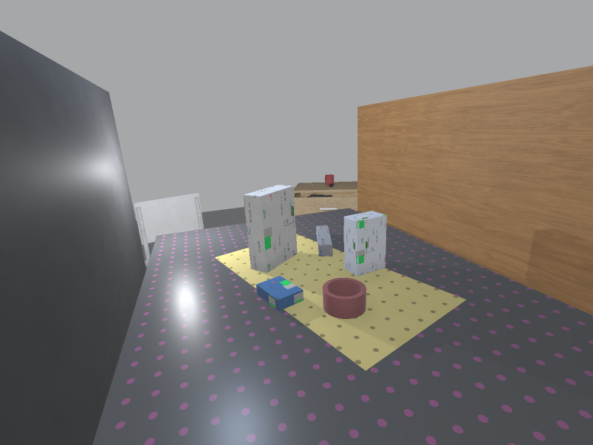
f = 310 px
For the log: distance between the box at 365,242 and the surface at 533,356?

40.5 centimetres

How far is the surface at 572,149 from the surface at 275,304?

72.1 centimetres

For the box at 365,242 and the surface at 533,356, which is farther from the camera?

The box at 365,242

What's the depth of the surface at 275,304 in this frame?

69.7 centimetres

